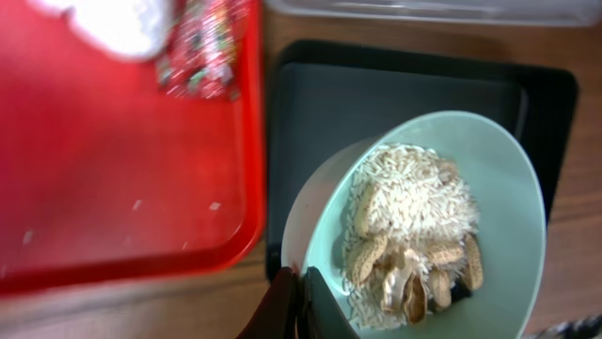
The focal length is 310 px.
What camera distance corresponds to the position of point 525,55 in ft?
0.949

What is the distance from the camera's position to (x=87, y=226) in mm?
225

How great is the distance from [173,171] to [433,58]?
0.739 feet

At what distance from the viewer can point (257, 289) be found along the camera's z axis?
0.271m

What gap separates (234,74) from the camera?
0.223 meters

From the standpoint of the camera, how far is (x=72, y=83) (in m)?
0.206

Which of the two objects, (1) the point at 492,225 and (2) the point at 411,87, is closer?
(1) the point at 492,225

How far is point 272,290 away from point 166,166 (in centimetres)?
18.4

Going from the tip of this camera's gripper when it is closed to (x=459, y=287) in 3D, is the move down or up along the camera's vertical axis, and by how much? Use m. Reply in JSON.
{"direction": "down", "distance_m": 0.025}

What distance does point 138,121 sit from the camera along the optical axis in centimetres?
22.0

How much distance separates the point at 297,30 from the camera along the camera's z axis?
0.234m

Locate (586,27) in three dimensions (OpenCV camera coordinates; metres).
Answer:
(0.284, -0.138, 0.299)

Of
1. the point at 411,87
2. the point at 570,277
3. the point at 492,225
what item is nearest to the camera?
the point at 492,225

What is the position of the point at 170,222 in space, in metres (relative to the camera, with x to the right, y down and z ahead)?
(-0.100, 0.043, 0.240)

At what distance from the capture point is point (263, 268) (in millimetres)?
267

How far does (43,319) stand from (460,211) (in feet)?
0.996

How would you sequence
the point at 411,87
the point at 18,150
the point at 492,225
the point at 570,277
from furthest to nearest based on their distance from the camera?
the point at 570,277, the point at 411,87, the point at 18,150, the point at 492,225

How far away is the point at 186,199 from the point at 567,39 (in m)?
0.387

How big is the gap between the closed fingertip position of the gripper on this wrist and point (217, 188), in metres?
0.163

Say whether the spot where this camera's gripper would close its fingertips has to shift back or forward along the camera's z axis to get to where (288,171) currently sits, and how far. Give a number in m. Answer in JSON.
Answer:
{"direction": "forward", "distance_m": 0.159}

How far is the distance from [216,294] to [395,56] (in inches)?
9.74

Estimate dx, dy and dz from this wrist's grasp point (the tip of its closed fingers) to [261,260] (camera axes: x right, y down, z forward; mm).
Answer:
(-32, 45, 170)

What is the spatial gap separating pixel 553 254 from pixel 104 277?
1.512 ft

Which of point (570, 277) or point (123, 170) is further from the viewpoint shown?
point (570, 277)

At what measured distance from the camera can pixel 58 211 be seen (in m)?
0.219

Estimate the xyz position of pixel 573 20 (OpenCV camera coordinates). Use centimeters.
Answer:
(26.3, -14.1, 28.9)
